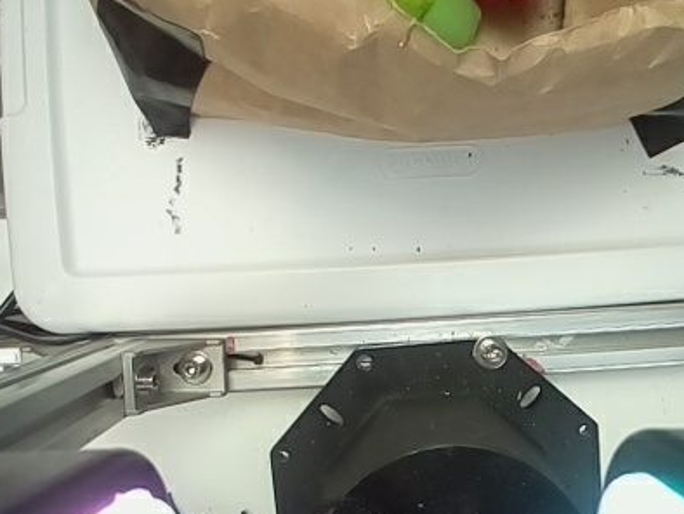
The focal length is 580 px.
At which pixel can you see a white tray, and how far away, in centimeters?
(434, 231), 29.2 centimeters

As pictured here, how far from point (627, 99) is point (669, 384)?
0.623ft

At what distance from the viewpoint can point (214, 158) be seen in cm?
30.2

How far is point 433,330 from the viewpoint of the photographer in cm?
29.2

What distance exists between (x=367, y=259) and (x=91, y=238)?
0.482 ft

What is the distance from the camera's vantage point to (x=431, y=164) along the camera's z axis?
0.959 ft

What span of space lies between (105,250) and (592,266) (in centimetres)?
25.4

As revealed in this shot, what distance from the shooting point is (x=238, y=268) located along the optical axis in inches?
11.79

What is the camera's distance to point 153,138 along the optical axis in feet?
1.000

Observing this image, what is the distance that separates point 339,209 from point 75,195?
5.56 inches

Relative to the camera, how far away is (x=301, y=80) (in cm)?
18.1

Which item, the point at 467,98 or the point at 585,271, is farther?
the point at 585,271

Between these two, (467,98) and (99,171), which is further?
(99,171)

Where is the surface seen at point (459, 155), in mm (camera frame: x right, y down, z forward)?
(59, -52, 292)

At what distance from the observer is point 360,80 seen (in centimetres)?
16.8

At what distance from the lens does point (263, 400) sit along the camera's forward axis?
308 millimetres

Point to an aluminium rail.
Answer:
(52,389)

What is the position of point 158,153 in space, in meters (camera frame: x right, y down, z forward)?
(-0.096, -0.054, 0.304)

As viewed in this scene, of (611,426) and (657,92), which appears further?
(611,426)
